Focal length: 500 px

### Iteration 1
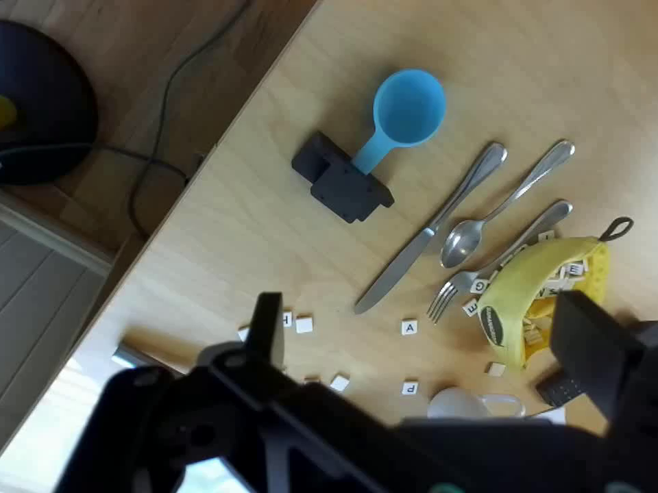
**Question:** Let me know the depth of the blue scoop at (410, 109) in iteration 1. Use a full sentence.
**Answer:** The distance between the lens and the blue scoop at (410, 109) in iteration 1 is 20.2 in.


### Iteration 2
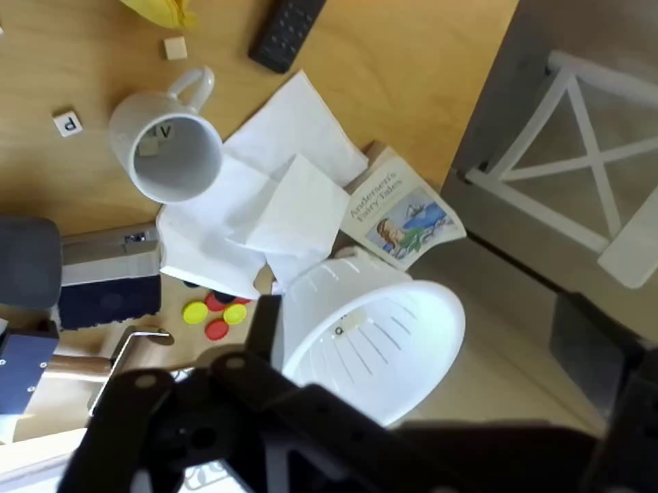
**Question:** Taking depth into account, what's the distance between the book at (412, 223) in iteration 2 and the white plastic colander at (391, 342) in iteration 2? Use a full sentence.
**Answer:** The book at (412, 223) in iteration 2 and the white plastic colander at (391, 342) in iteration 2 are 6.9 in apart.

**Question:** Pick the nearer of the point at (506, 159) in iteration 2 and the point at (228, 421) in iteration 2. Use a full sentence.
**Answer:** Of the point at (506, 159) in iteration 2 and the point at (228, 421) in iteration 2, nearest the camera position is the point at (228, 421) in iteration 2.

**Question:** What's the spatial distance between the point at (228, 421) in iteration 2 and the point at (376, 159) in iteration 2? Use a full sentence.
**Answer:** The point at (228, 421) in iteration 2 and the point at (376, 159) in iteration 2 sit about 22.4 in from each other.

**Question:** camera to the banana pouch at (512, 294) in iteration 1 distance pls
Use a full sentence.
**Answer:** The range from the camera to the banana pouch at (512, 294) in iteration 1 is 23.2 in.

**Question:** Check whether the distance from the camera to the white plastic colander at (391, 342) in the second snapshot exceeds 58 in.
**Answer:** No.

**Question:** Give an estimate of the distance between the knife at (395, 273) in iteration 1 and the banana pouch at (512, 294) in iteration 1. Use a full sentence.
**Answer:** The distance from the knife at (395, 273) in iteration 1 to the banana pouch at (512, 294) in iteration 1 is 5.4 in.

